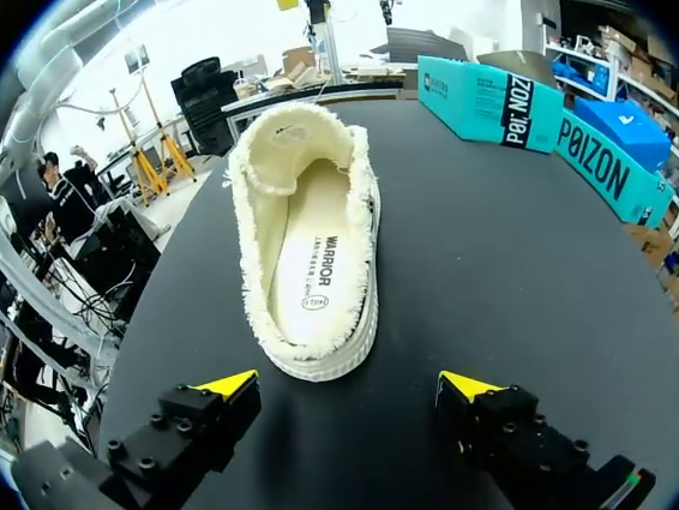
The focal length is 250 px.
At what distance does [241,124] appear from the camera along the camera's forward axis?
128.8 centimetres

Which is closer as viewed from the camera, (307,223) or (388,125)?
(307,223)

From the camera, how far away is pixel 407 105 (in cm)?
57.4

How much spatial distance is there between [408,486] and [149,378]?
0.21 m

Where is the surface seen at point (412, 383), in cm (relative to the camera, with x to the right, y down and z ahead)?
(4.4, 7.7, 13.4)

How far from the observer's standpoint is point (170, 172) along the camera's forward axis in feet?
8.80

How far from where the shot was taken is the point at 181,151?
2.52 m

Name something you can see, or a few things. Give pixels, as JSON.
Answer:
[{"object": "insole", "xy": [311, 253]}]

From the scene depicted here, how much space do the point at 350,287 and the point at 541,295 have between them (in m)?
0.17

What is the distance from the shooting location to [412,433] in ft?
0.37

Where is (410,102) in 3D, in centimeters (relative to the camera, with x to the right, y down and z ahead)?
(19.5, -43.3, 59.7)

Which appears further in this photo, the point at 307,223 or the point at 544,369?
the point at 307,223

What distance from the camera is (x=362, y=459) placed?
106 mm

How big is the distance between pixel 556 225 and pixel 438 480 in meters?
0.29

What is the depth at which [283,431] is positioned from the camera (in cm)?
12.2

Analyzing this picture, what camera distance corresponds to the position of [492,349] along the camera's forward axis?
0.14 metres

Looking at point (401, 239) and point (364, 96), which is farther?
point (364, 96)

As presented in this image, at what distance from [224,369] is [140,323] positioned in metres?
0.13
